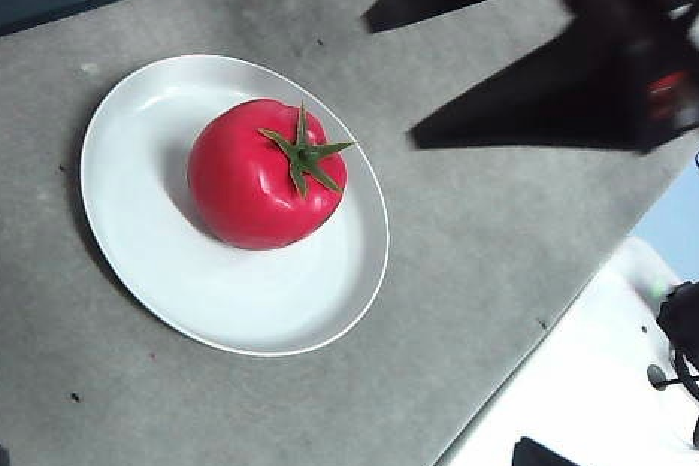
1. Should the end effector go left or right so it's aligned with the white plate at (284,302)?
Right
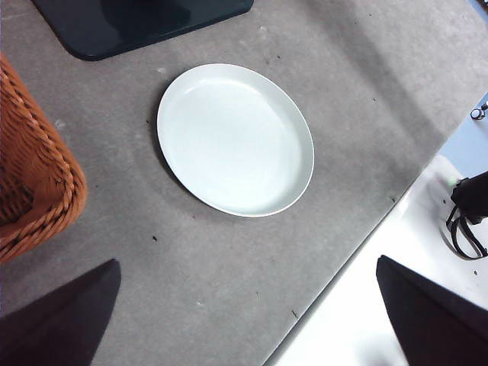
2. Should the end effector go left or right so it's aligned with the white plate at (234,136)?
Left
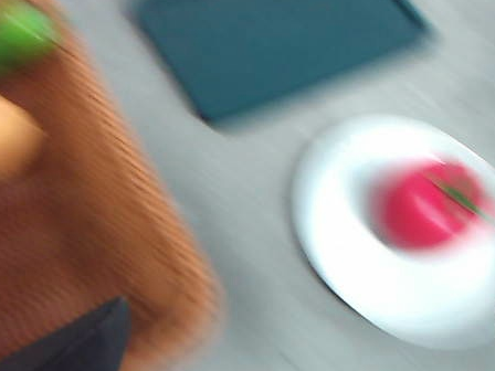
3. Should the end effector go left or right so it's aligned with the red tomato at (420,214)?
Right
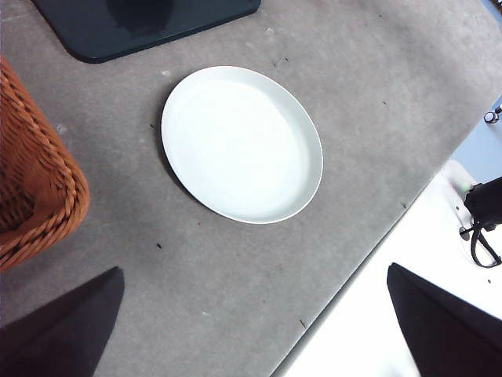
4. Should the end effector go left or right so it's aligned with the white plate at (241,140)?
Left
